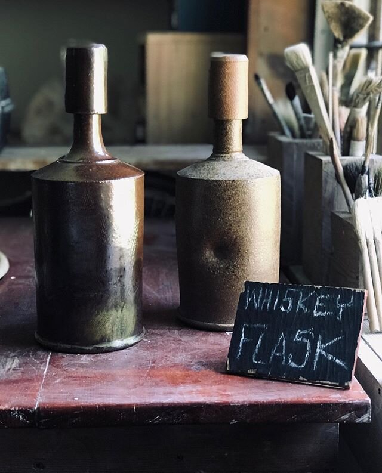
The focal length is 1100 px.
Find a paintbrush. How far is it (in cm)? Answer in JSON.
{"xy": [366, 262], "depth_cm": 85.4}
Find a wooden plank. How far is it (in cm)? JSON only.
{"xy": [181, 84], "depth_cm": 134.5}
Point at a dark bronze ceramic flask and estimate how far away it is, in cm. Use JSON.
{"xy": [89, 228], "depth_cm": 80.7}
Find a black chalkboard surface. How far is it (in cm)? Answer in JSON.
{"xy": [297, 333], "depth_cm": 79.0}
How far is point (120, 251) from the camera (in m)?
0.820
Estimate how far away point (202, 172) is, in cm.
84.8
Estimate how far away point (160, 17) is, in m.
1.659
